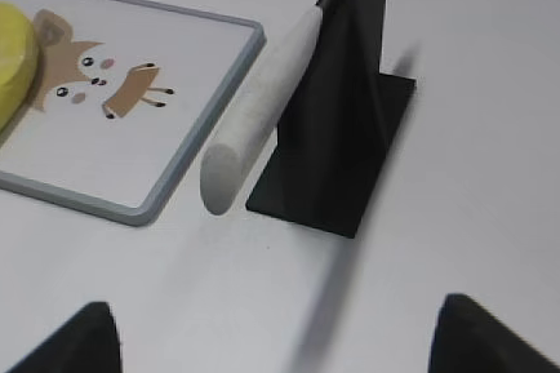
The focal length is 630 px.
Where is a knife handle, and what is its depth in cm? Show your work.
Pixel: (256, 112)
Opposite edges: (236, 94), (279, 117)
Apparent span = sqrt((279 - 236)^2 + (117 - 94)^2) = 49 px
Real span ≈ 2.2 cm
Distance = focal length * real span / apparent span = 630 * 2.2 / 49 = 28.3 cm
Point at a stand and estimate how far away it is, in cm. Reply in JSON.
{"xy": [338, 127], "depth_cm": 40.9}
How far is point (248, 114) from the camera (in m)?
0.27
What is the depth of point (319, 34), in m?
0.34
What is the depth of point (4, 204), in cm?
44.6
